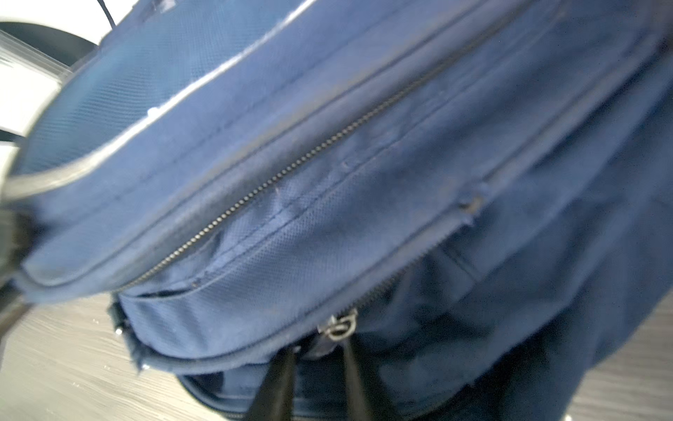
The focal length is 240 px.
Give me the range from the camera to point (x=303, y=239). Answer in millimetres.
Around 80 mm.
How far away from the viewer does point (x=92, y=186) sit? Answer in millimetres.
Around 84 mm.
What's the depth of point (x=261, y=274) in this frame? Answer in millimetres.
Around 82 mm.
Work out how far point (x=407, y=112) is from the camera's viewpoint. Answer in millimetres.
Around 72 mm.
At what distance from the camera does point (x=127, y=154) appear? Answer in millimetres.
Around 82 mm.
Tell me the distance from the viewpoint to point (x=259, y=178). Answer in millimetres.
Around 74 mm.
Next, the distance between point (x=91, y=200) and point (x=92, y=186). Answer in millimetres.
Around 5 mm.
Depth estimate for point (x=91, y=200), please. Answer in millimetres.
Around 84 mm.
